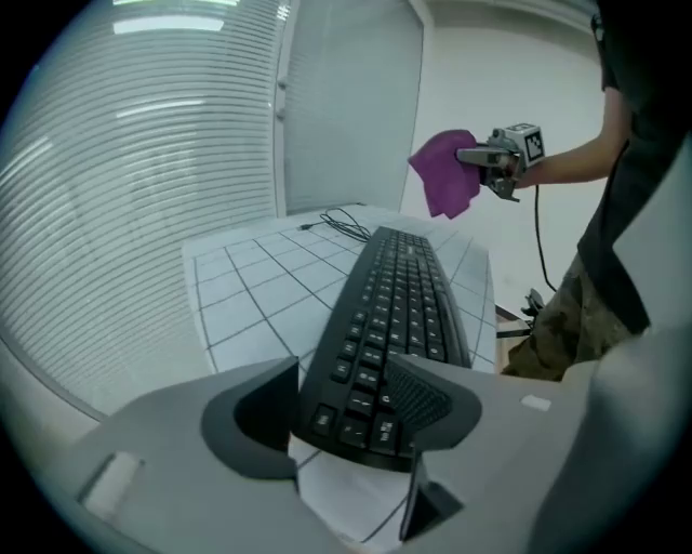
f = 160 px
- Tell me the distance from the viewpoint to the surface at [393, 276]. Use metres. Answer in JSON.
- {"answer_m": 0.229}
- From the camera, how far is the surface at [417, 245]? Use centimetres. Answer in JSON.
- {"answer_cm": 35.4}
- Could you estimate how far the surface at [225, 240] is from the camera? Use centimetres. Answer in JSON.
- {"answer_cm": 35.5}
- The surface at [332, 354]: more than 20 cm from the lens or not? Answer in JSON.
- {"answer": false}
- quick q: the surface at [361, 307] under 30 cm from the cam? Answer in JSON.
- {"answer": true}
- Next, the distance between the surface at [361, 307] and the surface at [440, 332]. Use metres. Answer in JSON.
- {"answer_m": 0.088}
